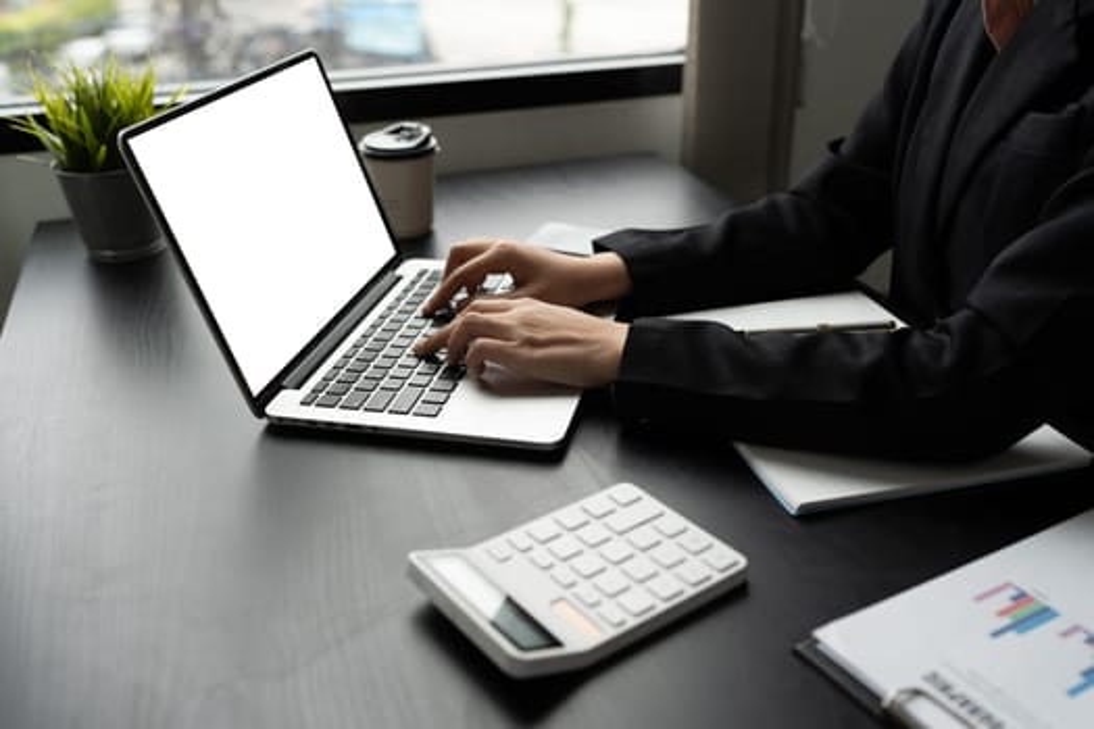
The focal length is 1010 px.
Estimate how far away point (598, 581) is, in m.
0.593
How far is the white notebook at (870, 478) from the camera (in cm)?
72.5
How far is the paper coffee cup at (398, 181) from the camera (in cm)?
121.2
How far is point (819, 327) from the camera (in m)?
0.921
